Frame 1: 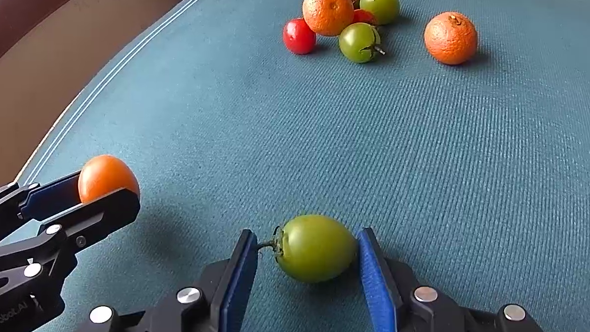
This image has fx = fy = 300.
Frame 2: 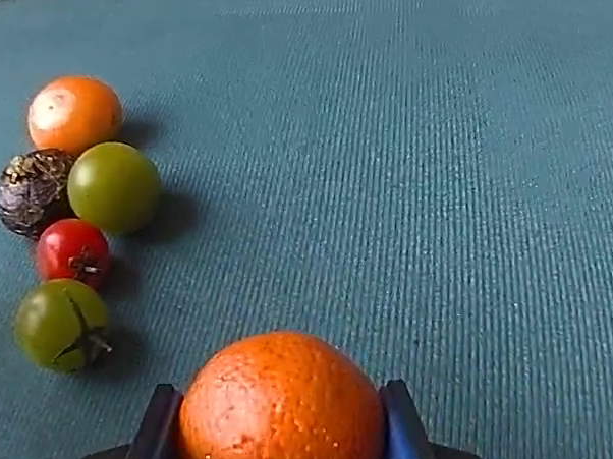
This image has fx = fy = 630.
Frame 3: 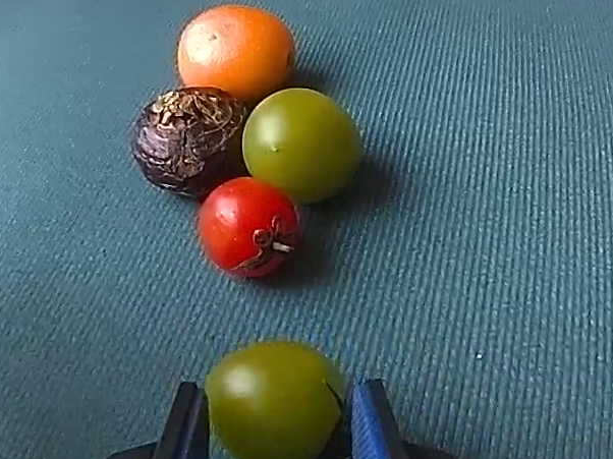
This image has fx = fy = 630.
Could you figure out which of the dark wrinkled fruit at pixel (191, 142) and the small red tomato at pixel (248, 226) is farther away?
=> dark wrinkled fruit
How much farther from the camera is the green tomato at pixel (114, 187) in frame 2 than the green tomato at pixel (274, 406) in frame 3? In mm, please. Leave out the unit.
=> 97
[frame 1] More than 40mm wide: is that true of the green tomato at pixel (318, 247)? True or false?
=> false
